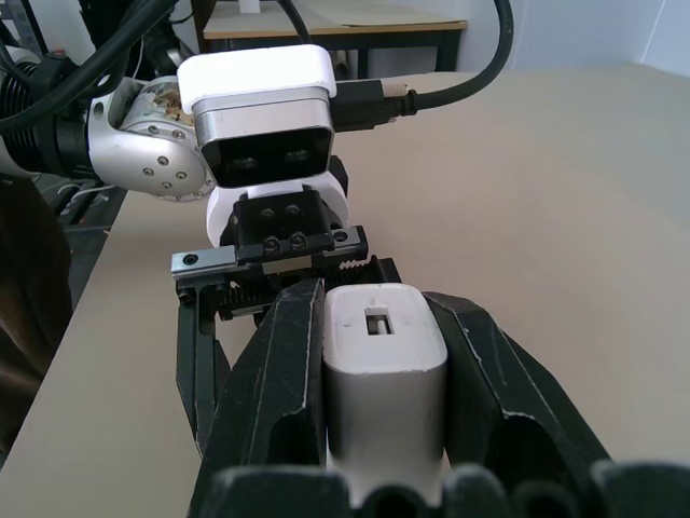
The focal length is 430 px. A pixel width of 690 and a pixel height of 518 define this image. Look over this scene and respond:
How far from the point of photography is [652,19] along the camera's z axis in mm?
702

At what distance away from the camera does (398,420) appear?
0.073 m

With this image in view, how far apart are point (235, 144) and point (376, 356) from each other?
0.080 meters

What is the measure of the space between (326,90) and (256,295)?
0.085 metres

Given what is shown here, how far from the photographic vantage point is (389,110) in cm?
15.4

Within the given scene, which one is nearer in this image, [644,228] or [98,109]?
[98,109]

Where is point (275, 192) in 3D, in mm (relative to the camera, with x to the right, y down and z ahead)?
(-26, -27, 171)

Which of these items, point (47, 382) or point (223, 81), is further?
point (47, 382)

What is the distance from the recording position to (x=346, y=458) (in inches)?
3.04

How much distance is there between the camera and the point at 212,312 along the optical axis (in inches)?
6.33

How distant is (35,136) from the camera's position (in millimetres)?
223

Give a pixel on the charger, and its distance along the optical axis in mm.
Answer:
(383,356), 73 mm

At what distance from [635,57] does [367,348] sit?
910 mm

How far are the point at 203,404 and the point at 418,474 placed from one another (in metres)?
0.077

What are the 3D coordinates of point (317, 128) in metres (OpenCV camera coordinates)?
(-0.006, -0.038, 0.125)

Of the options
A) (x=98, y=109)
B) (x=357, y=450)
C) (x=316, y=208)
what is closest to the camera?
(x=357, y=450)

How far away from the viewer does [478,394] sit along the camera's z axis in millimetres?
63

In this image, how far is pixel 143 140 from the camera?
0.728 ft
